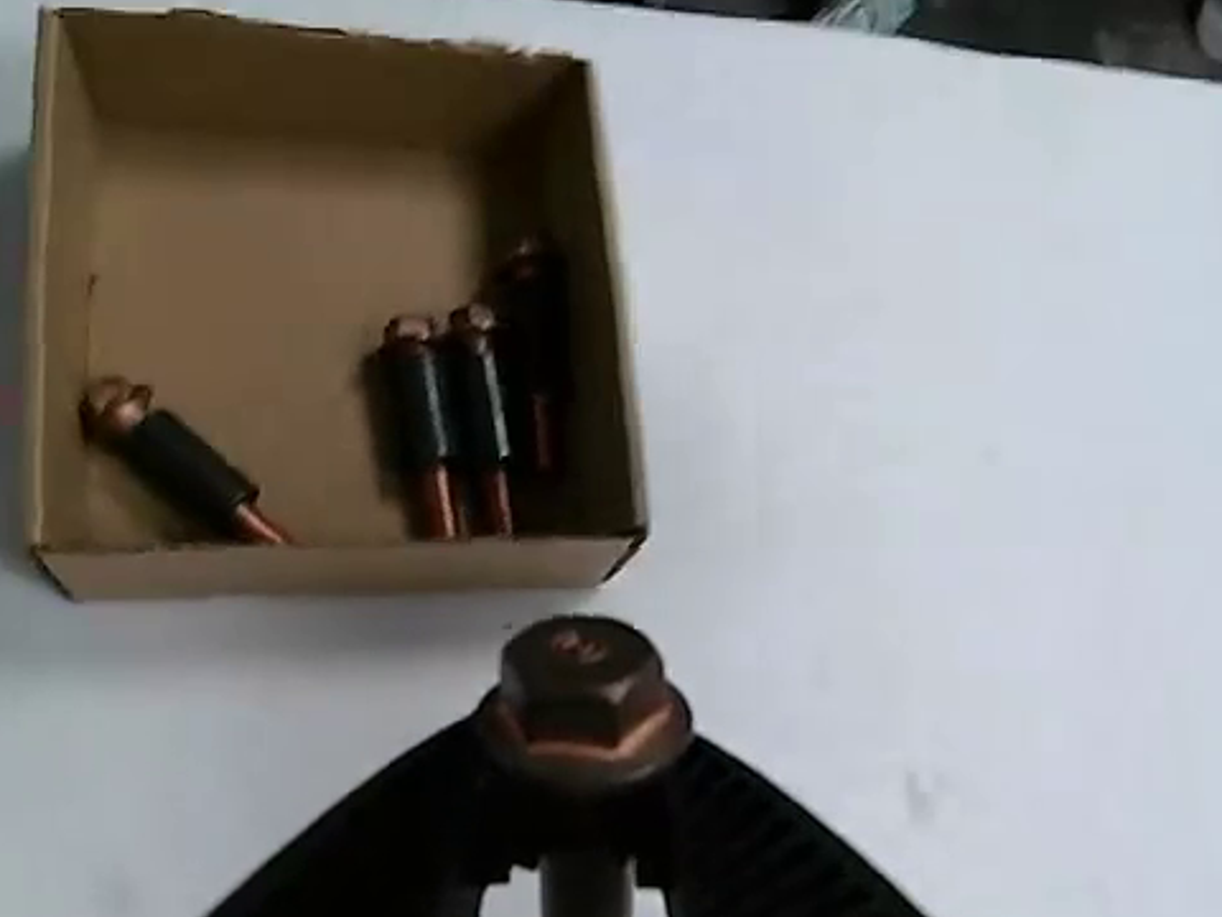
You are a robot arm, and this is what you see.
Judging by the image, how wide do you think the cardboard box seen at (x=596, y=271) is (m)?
0.151m

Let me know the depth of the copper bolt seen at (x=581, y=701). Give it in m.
0.118m

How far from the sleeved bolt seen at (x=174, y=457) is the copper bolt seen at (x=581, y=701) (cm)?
23.0cm

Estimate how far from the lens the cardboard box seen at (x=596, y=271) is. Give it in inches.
13.2in

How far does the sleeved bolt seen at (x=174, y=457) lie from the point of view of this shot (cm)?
31.1cm

